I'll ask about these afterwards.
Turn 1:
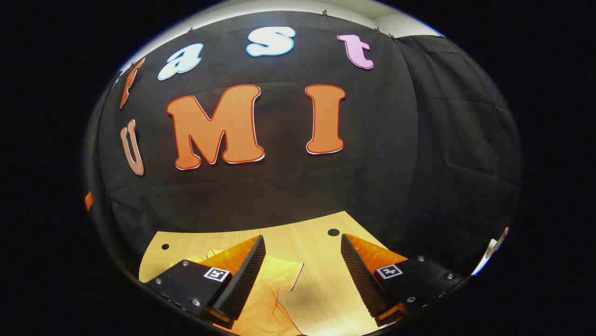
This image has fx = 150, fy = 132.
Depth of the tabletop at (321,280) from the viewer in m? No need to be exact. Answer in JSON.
{"answer_m": 0.36}

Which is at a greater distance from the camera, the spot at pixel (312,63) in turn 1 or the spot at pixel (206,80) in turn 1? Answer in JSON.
{"answer": "spot at pixel (312,63) in turn 1"}

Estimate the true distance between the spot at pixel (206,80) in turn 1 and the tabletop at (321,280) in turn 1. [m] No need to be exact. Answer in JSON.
{"answer_m": 0.88}

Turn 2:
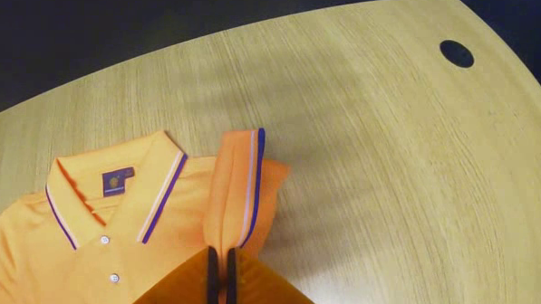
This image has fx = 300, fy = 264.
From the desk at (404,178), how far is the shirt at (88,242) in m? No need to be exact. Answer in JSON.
{"answer_m": 0.34}

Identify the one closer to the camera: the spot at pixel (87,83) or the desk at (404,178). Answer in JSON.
{"answer": "desk at (404,178)"}

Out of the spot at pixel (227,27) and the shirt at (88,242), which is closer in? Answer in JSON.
{"answer": "shirt at (88,242)"}

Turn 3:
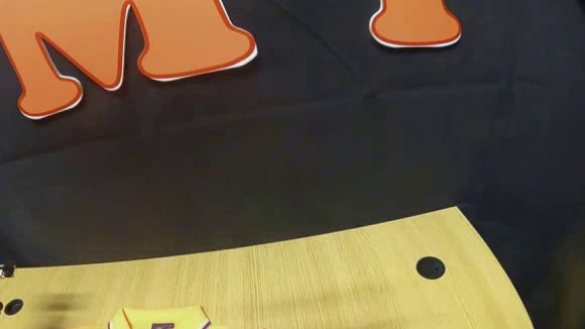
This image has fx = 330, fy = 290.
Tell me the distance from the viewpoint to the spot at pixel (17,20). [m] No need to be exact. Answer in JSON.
{"answer_m": 0.29}

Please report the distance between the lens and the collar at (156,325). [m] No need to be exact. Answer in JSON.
{"answer_m": 0.44}

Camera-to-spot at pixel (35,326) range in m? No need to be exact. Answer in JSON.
{"answer_m": 0.40}

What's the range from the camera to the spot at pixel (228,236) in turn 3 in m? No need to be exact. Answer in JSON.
{"answer_m": 0.59}

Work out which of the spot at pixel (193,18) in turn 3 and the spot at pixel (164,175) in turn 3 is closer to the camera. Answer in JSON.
{"answer": "spot at pixel (193,18) in turn 3"}

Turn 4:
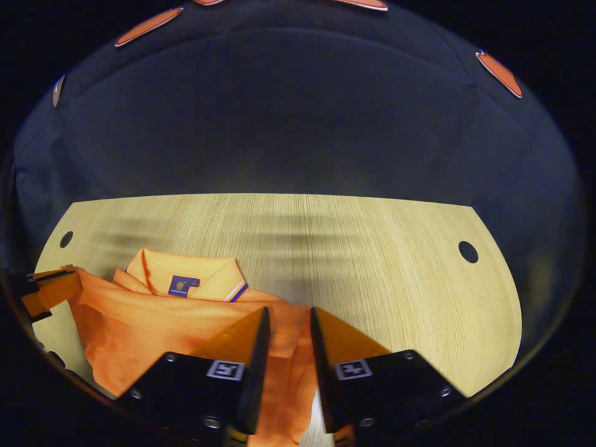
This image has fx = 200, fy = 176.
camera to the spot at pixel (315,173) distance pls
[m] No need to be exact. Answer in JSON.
{"answer_m": 0.35}

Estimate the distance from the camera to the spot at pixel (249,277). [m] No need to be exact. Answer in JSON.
{"answer_m": 0.25}

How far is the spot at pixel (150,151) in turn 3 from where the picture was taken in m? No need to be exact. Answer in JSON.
{"answer_m": 0.46}

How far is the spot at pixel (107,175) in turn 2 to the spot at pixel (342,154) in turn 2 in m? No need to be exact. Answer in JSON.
{"answer_m": 0.25}

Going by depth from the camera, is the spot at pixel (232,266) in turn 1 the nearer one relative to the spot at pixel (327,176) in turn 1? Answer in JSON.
{"answer": true}

